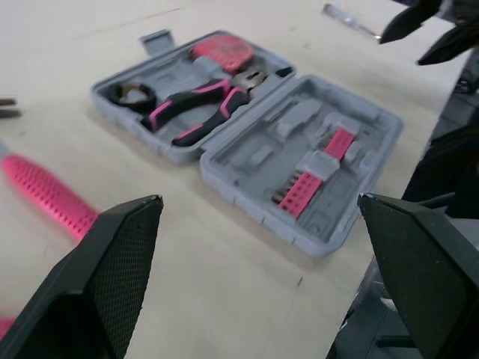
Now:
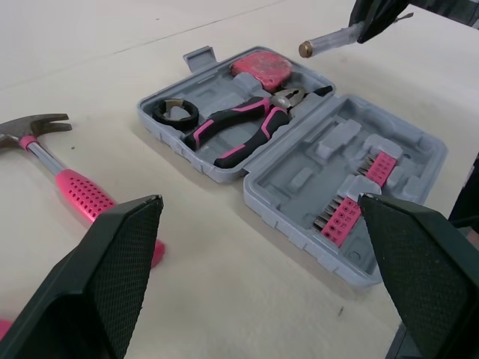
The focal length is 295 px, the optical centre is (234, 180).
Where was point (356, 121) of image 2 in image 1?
[316, 100]
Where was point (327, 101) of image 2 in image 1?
[287, 81]
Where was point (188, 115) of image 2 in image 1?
[145, 97]
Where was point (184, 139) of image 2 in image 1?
[141, 120]
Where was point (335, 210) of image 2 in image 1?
[294, 184]
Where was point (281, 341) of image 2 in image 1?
[239, 312]
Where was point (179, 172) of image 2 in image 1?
[137, 154]
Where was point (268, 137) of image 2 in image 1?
[227, 117]
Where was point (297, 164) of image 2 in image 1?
[256, 142]
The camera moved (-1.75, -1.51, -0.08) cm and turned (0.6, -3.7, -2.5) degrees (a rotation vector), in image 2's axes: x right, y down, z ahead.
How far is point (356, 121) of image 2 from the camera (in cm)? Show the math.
In image 1: (316, 100)
Lens distortion: small
With the camera's turn undone = (316, 100) rotated by (-0.6, 3.7, 2.5) degrees = (340, 106)
Disparity in x = 340 - 356 = -16 px
Pixels from centre = 340 - 234 = 106 px
Depth = (focal length · move right - pixels from centre · move ahead) / disparity = (295 · (-1.75) - 106 · (-0.08)) / (-16) = (-516.25 - (-8.48)) / (-16) = -507.77 / (-16) = 31.7 cm
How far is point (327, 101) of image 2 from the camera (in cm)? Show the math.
In image 1: (287, 81)
Lens distortion: small
With the camera's turn undone = (287, 81) rotated by (-0.6, 3.7, 2.5) degrees = (311, 86)
Disparity in x = 311 - 327 = -16 px
Pixels from centre = 311 - 234 = 77 px
Depth = (focal length · move right - pixels from centre · move ahead) / disparity = (295 · (-1.75) - 77 · (-0.08)) / (-16) = (-516.25 - (-6.16)) / (-16) = -510.09 / (-16) = 31.9 cm
